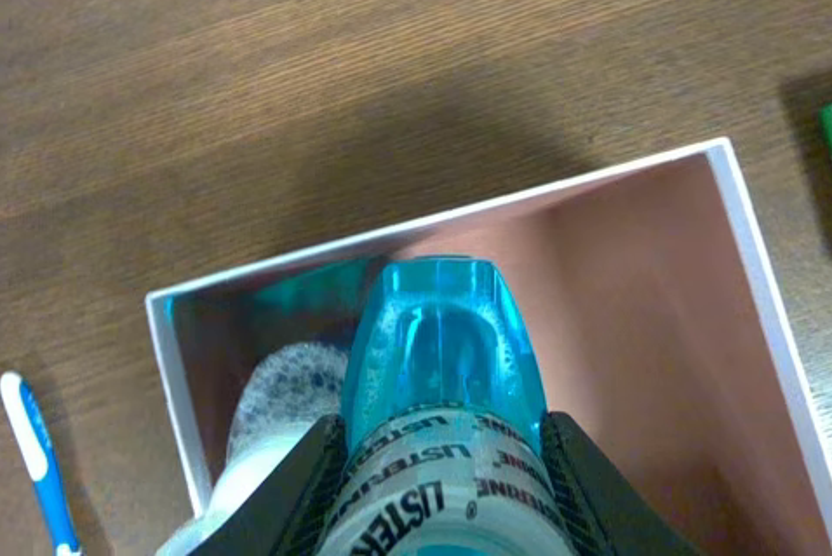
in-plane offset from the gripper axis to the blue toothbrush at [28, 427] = 190 mm to the left / 113 mm down.
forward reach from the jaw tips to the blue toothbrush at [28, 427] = 118 mm.
